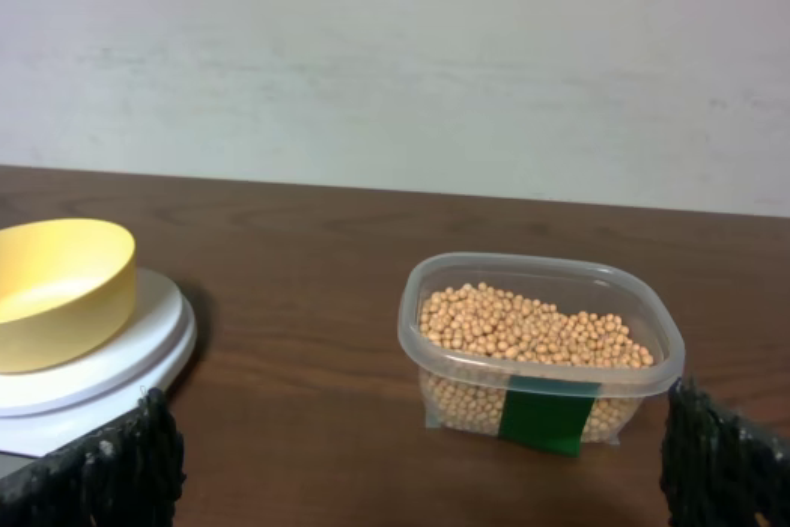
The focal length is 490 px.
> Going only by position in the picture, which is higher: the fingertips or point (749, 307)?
Point (749, 307).
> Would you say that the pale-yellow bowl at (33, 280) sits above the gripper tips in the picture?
Yes.
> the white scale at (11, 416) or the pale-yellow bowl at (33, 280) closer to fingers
The white scale.
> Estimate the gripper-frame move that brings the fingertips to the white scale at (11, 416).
Left 222 mm, down 113 mm and forward 135 mm.
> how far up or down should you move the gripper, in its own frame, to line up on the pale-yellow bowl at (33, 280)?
Down 73 mm.
